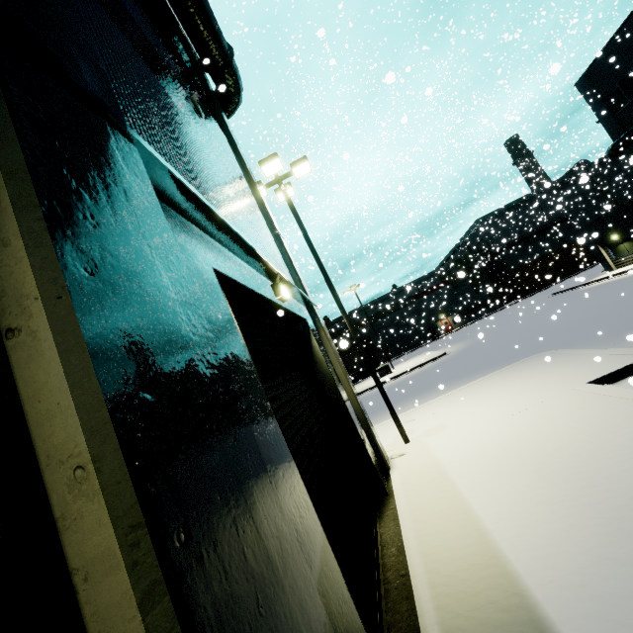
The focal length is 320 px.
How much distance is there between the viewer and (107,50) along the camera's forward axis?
314cm

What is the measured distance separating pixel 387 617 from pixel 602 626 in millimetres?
2334

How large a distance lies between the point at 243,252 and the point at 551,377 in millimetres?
9915

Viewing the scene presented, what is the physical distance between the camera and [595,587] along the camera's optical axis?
308 cm

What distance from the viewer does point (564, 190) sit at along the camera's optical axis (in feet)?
181

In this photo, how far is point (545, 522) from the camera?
163 inches

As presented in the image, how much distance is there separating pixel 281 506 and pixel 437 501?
5.31 meters

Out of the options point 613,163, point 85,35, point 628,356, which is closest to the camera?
point 85,35

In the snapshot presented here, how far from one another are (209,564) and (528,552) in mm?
4507

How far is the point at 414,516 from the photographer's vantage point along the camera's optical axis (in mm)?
5656

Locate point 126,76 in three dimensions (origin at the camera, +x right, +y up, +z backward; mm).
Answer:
(-1999, 2518, -3322)

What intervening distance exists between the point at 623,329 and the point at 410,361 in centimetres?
2366

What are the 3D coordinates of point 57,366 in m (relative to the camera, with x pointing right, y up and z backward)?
(-0.76, -0.15, -0.93)

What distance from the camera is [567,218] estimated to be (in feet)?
174

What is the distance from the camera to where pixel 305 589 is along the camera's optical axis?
1.52 metres

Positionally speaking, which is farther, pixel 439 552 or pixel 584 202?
pixel 584 202

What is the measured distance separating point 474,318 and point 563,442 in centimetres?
5408

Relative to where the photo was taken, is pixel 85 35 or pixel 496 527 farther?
pixel 496 527

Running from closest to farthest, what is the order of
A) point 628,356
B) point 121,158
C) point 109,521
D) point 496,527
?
1. point 109,521
2. point 121,158
3. point 496,527
4. point 628,356

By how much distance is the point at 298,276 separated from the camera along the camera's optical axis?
921 centimetres

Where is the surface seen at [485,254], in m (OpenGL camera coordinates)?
(32.55, 11.93, -61.09)

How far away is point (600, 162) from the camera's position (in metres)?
54.3

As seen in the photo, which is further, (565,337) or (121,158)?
(565,337)
